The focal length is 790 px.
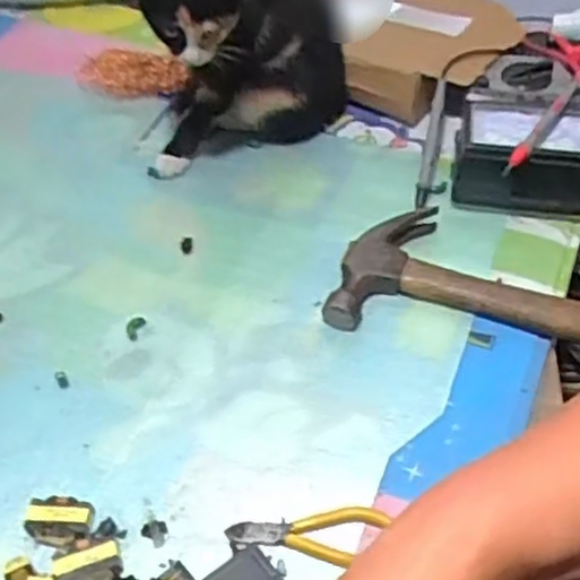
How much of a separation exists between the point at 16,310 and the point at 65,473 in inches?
6.32

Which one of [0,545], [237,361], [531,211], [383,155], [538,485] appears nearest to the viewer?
[538,485]

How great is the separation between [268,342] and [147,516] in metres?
0.160

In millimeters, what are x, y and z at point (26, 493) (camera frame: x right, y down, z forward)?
(-177, 137, 526)

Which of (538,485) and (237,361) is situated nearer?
(538,485)

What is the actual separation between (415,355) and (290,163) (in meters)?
0.236

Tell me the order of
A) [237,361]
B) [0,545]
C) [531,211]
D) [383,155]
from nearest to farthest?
[0,545]
[237,361]
[531,211]
[383,155]

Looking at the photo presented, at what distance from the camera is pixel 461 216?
2.199 feet

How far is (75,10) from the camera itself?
0.909 metres

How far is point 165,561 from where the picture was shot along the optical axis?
490 millimetres

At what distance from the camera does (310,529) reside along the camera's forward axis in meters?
0.498

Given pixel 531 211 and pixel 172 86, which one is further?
pixel 172 86

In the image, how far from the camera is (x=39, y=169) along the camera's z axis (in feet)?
2.396

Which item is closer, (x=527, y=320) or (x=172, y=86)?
(x=527, y=320)

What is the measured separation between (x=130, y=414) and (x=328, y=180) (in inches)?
10.72

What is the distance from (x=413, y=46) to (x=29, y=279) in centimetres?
41.6

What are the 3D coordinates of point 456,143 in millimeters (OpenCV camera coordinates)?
(148, -130, 714)

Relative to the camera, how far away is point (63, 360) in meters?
0.598

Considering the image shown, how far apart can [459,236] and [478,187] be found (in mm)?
47

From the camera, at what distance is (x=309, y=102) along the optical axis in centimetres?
73.1

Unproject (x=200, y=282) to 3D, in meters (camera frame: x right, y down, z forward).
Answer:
(-0.072, -0.006, 0.644)

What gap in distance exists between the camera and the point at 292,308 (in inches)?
24.49

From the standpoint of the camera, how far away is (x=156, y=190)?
0.709 m
